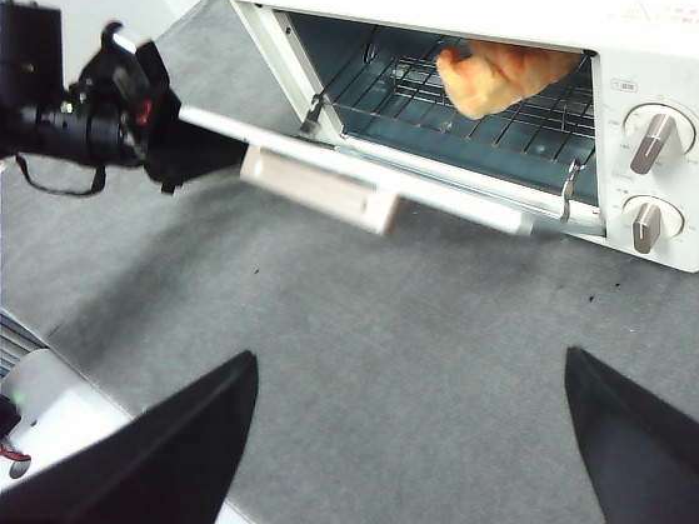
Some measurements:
Input: Suppose the bread at (484, 83) slid a tiny bit right within the picture. Would its on-screen distance from the oven at (627, 158) grow?
Output: no
Input: If I put my fingers on the left side of the oven at (627, 158), from the camera's view, are they between the oven at (627, 158) and the bread at (484, 83)?
Output: yes
